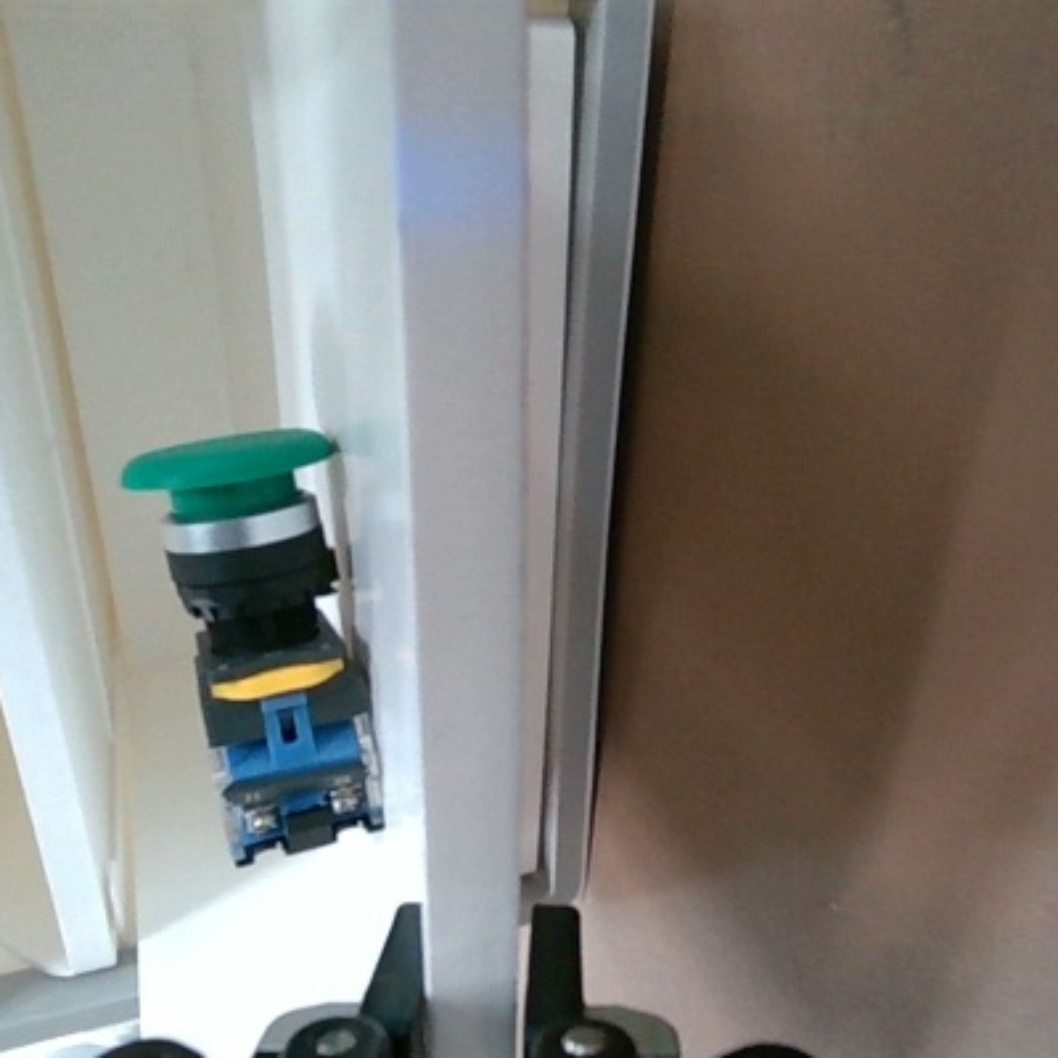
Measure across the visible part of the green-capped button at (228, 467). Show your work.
True span ≈ 1.6 cm
Opposite edges: (225, 438), (235, 517)
Apparent span = √((235 − 225)² + (517 − 438)²) = 80 px
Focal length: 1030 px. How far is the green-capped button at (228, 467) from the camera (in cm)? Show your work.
Distance = focal length × true span ÷ apparent span = 1030 × 1.6 ÷ 80 = 20.6 cm
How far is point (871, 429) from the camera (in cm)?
17.6
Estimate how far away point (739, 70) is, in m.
0.201
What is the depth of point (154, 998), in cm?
29.2
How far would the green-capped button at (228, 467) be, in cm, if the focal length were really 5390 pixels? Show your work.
Distance = focal length × true span ÷ apparent span = 5390 × 1.6 ÷ 80 = 107.8 cm
